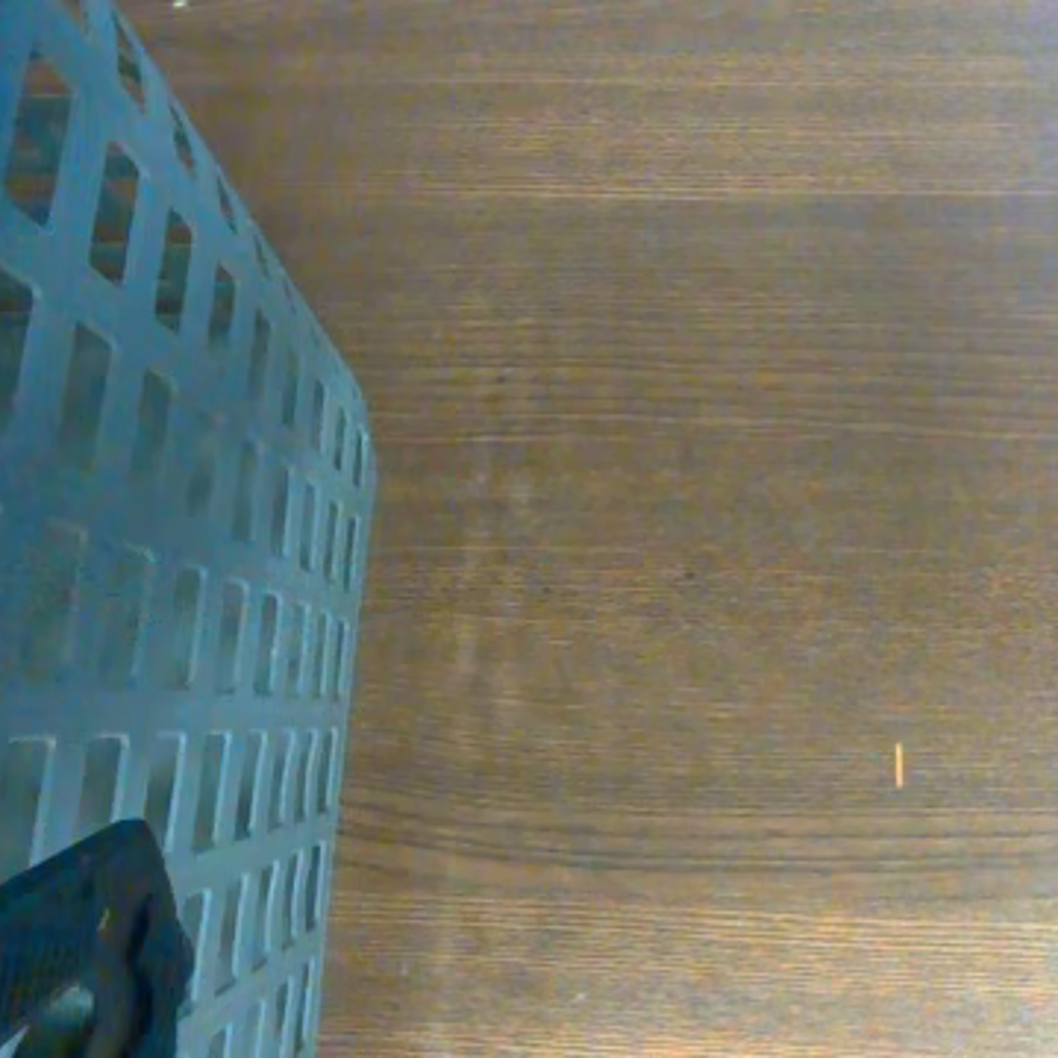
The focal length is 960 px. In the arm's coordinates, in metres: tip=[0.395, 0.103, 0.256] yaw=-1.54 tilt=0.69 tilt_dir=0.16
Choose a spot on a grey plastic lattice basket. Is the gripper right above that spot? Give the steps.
Grey plastic lattice basket: pixel (92, 621)
Spot straight below the gripper: (717, 787)
Offset right in the image ≈ -0.108 m
Offset up in the image ≈ 0.033 m
Image right, in the arm's axes = (cos(yaw), sin(yaw)) = (cos(-1.54), sin(-1.54)) = (0.031, -1.000)
Image up, in the arm's axes = (-sin(yaw), cos(yaw)) = (1.000, 0.031)
Move = offset right × image right + offset up × image up = -0.108 × (0.031, -1.000) + 0.033 × (1.000, 0.031) = (0.030, 0.109) m
Goal = tip + move = (0.395, 0.103) + (0.030, 0.109) = (0.425, 0.212) m
Distance to move = √(0.030² + 0.109²) = 0.113 m
Lined up (within 0.02 m)? 0.113 ≥ 0.02, so no
